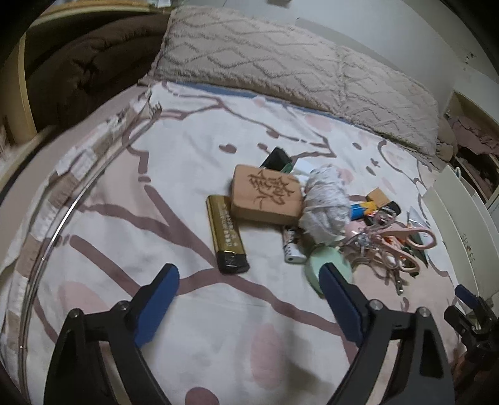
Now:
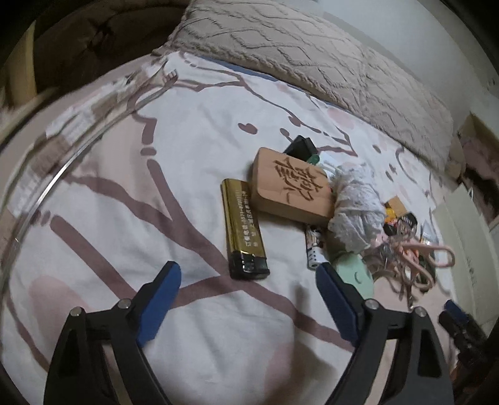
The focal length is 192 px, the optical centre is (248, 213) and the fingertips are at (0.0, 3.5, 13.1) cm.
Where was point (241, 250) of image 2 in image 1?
[224, 249]
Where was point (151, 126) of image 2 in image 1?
[144, 159]
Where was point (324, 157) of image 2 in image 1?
[300, 164]
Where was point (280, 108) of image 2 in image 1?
[258, 124]
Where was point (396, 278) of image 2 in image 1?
[379, 264]
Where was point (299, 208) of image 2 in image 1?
[271, 212]
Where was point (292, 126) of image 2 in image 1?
[269, 140]
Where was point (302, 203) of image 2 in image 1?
[274, 208]
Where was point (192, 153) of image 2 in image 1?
[181, 177]
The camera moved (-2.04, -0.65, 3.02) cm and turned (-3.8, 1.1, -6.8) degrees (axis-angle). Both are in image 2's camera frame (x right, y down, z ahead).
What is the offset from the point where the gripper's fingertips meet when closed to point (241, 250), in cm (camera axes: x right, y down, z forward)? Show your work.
In image 1: (224, 249)
Lens distortion: small
Without the rotation = (224, 249) rotated by (3.8, -1.1, 6.8) degrees = (217, 233)
Parallax in x = 217 - 241 = -24 px
Pixels from centre = 217 - 248 = -31 px
Depth = (focal length * move right - pixels from centre * move ahead) / parallax = (192 * (-2.04) - (-31) * 3.02) / (-24) = (-391.68 - (-93.62)) / (-24) = -298.06 / (-24) = 12.4 cm
Right of the camera = (x - centre x) * depth / focal length = (241 - 248) * 12.4 / 192 = -0.5 cm
Down from the camera = (y - centre y) * depth / focal length = (250 - 213) * 12.4 / 192 = 2.4 cm
From the fingertips = (right, down, depth) - fingertips = (-0.5, 2.4, 12.4) - (0.0, 3.5, 13.1) = (-0.5, -1.1, -0.7) cm
Between the fingers? maybe
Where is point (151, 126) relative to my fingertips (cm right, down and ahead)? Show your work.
In image 1: (144, 159)
Lens distortion: too large to triangulate
Depth ≈ 15.7 cm
Right of the camera ≈ -9.5 cm
Down from the camera ≈ -8.6 cm
From the fingertips = (right, down, depth) - fingertips = (-9.5, -8.6, 15.7) - (0.0, 3.5, 13.1) = (-9.5, -12.1, 2.6) cm
Between the fingers? no
